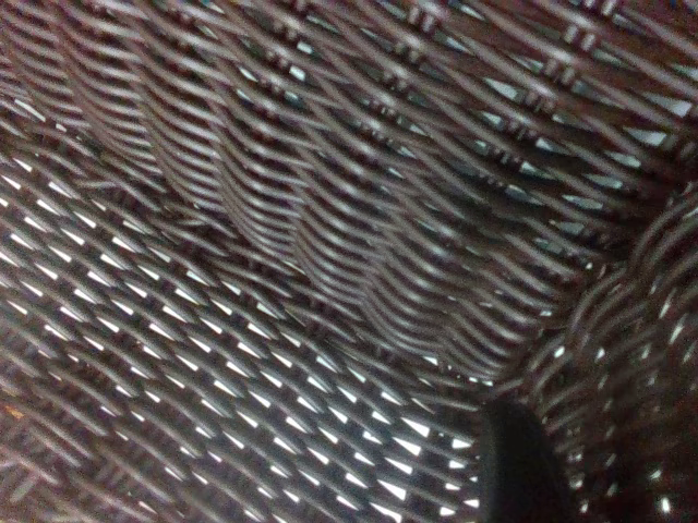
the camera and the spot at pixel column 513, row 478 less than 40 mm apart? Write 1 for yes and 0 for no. 0
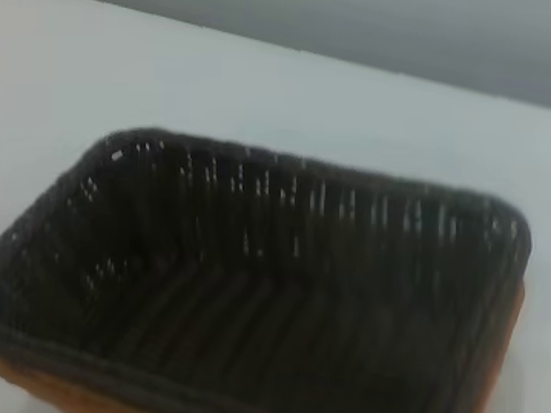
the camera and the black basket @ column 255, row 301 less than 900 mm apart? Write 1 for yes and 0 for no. 1
